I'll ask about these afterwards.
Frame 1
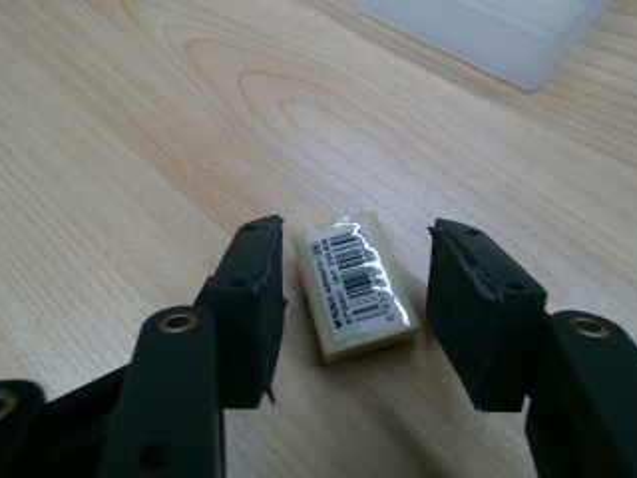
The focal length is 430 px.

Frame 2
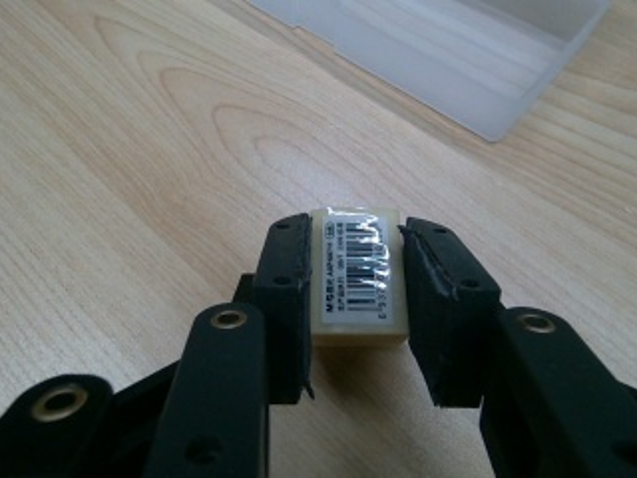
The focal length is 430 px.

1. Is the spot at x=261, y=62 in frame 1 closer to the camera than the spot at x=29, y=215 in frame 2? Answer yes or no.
No
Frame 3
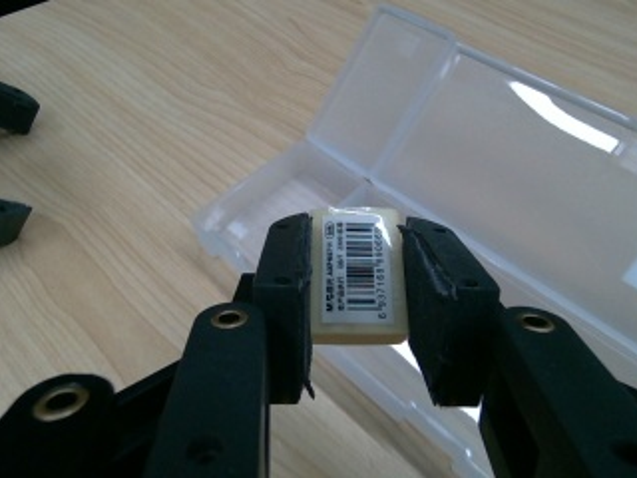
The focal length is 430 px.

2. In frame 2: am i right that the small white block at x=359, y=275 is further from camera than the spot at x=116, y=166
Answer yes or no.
No
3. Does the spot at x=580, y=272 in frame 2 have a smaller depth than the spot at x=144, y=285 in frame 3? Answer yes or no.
Yes
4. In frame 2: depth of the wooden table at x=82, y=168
0.143 m
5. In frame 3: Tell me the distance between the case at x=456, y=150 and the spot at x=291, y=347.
0.144 m
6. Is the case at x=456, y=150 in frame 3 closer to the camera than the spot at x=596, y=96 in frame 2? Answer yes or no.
No
